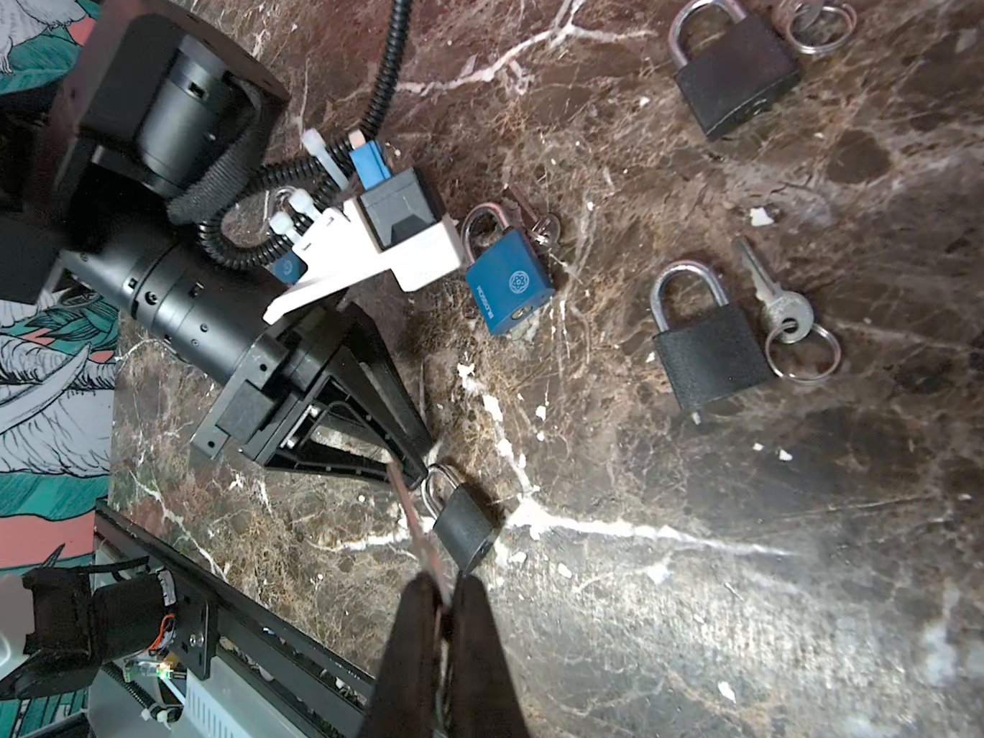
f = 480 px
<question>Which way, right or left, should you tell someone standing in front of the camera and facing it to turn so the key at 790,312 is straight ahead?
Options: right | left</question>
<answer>left</answer>
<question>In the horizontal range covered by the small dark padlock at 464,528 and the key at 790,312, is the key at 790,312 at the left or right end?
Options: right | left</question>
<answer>right</answer>
